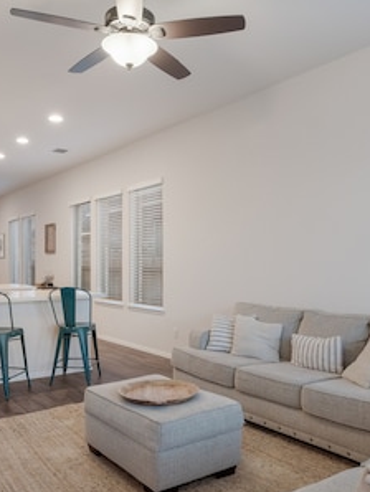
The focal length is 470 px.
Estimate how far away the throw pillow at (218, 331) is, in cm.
425.0
